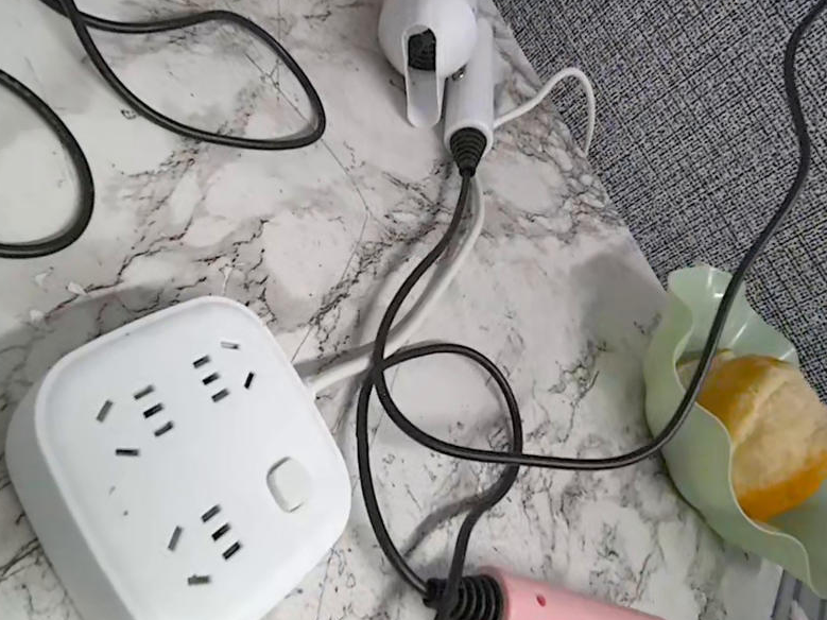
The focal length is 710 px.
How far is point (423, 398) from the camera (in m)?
0.351
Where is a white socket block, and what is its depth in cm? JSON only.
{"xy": [169, 450], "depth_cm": 21.9}
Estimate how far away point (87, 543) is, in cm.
19.2
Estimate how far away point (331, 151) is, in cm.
39.0
